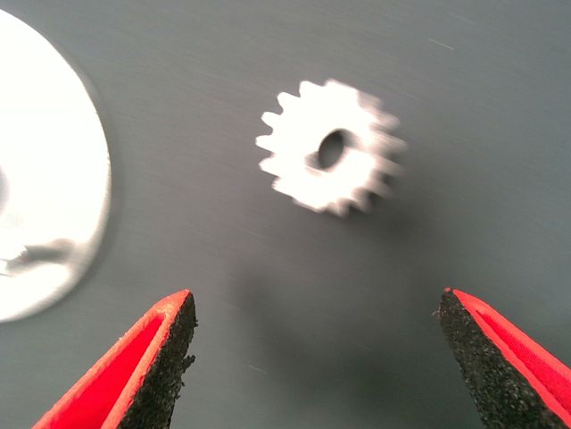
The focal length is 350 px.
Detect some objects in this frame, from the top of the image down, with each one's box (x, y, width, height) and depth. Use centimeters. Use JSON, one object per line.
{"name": "white round plate", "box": [0, 11, 111, 310], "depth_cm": 13.9}
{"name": "white gear", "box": [256, 80, 148, 135], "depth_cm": 11.1}

